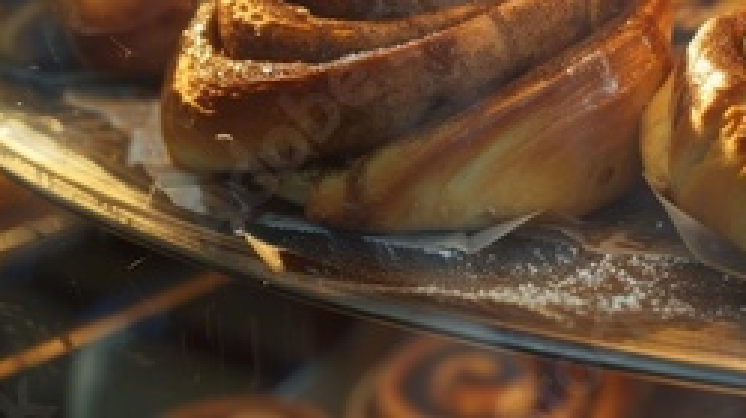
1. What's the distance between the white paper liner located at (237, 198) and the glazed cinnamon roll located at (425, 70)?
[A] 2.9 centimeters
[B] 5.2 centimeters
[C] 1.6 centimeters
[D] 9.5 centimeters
[B]
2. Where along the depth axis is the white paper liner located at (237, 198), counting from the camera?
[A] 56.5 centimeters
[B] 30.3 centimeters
[A]
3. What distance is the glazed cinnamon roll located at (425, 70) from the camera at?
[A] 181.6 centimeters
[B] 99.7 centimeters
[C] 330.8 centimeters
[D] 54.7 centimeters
[D]
